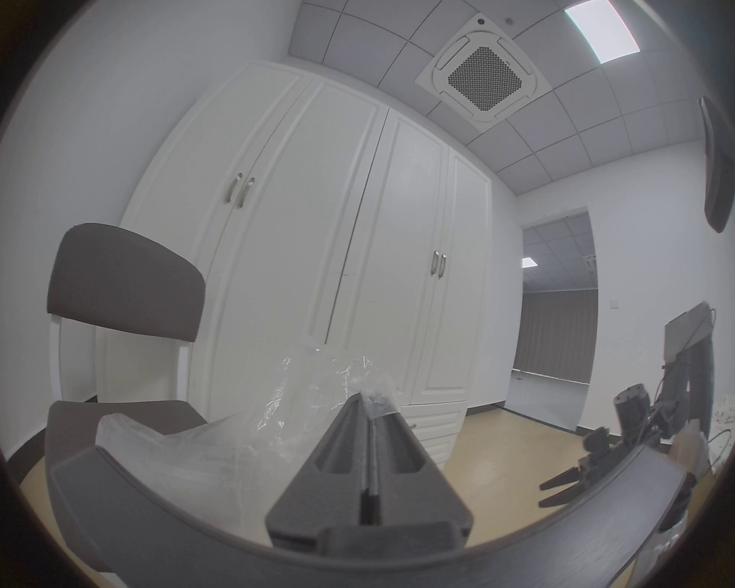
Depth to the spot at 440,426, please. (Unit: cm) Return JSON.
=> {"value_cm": 81.0}
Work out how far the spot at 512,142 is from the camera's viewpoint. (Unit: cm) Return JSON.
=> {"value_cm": 153.8}
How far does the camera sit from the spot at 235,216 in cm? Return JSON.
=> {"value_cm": 51.4}
